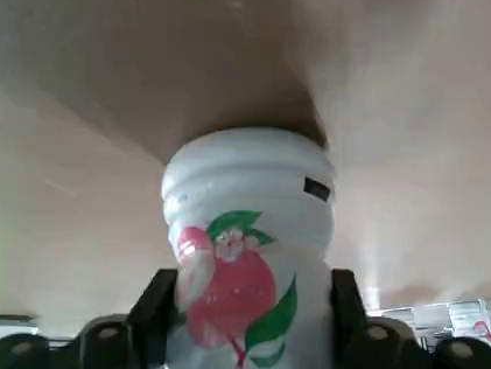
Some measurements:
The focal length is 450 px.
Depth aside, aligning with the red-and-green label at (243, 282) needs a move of 0.1 in left and 0.7 in up.
